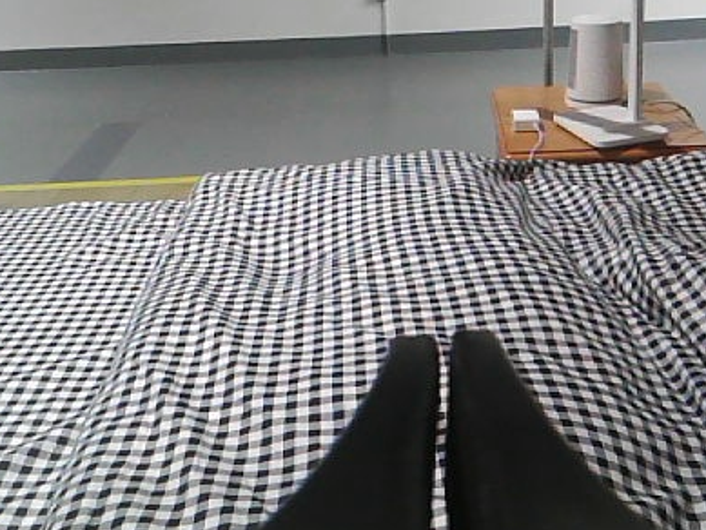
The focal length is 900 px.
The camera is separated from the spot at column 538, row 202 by 1.32 meters.
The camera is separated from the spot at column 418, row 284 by 1.02 meters.
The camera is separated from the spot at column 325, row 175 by 1.38 meters.
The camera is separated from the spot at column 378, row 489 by 0.08 meters.
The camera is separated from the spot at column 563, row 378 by 0.81 meters.
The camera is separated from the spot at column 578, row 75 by 1.87 meters.
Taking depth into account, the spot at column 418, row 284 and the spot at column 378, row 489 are 0.94 meters apart.
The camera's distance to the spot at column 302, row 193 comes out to 1.34 meters.
